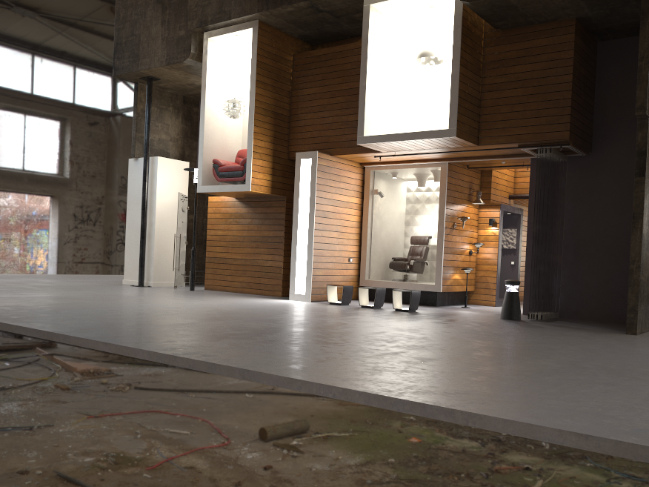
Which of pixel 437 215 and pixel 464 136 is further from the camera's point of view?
pixel 437 215

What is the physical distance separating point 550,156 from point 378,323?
4.45 metres

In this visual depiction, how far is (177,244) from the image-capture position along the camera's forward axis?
1570 centimetres

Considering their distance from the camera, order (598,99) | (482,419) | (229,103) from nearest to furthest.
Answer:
(482,419) < (598,99) < (229,103)

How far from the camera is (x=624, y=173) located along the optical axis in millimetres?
11756

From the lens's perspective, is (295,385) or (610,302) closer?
(295,385)

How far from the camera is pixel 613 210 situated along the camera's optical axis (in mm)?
11831

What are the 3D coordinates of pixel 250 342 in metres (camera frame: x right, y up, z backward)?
(-0.78, -1.04, -6.90)

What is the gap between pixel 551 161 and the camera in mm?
11414

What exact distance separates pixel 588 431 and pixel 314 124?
1117cm

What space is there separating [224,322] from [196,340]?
1.96 m

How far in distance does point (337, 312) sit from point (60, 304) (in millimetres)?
4475

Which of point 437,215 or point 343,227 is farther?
point 437,215

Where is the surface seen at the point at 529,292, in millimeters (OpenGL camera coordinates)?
(3943, -944, -12647)

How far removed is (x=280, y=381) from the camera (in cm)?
504

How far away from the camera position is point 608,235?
1185 centimetres

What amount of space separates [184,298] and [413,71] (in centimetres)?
655

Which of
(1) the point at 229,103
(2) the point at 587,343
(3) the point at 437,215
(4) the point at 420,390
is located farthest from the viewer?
(3) the point at 437,215

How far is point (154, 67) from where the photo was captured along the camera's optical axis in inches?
597

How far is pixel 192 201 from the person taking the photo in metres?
18.1

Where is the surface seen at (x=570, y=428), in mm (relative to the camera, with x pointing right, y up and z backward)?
(1439, -1083, -3811)

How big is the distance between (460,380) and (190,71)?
12052 mm

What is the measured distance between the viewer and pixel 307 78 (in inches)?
563
